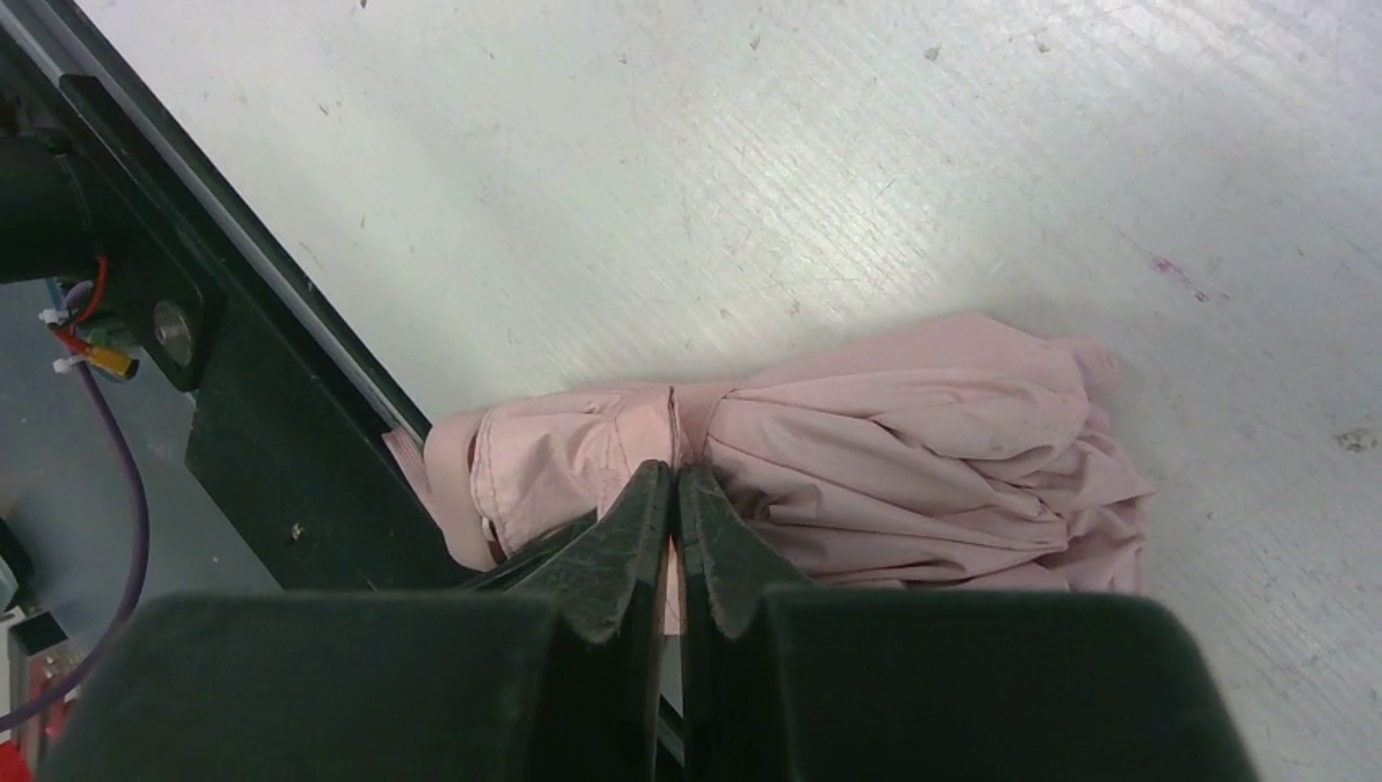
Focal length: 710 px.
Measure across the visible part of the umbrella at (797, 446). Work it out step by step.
Real size ≈ 17.1 cm
Opposite edges: (430, 438), (1125, 455)
Size in pixels = √((1125 − 430)² + (455 − 438)²) = 695 px
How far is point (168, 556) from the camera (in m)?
0.418
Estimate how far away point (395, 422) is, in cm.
27.6
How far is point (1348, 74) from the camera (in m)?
0.113
